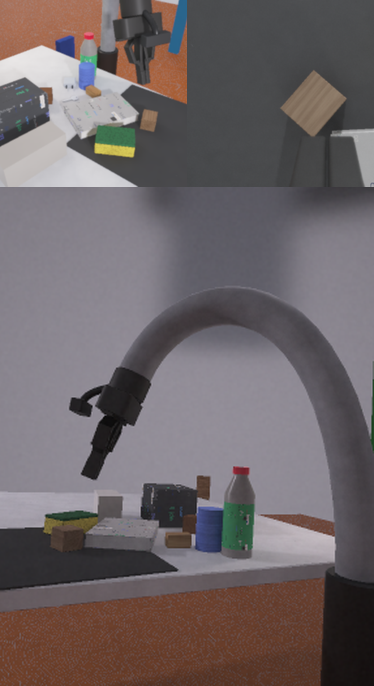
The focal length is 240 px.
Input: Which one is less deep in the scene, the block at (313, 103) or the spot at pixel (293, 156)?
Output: block at (313, 103)
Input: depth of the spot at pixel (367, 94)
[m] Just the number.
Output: 0.217
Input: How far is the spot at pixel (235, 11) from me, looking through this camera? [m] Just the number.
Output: 0.254
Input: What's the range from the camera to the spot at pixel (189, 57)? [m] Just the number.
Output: 0.265
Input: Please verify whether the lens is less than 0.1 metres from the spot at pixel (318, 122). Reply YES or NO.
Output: NO
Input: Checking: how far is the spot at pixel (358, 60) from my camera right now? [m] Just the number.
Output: 0.220
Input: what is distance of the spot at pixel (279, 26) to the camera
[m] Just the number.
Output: 0.241
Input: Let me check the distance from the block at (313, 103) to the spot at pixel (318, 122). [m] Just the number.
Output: 0.016
